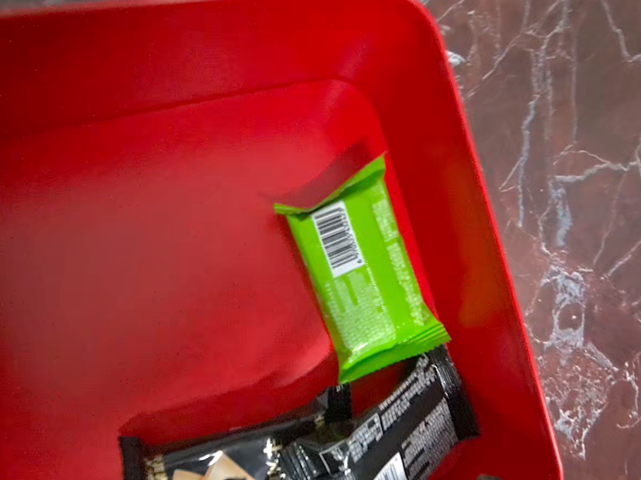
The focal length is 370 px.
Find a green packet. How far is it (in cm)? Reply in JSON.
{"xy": [362, 269], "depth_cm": 15.2}
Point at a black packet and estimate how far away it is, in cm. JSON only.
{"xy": [396, 459], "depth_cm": 14.9}
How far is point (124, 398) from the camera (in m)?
0.133
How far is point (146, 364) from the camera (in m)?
0.136
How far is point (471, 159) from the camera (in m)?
0.125
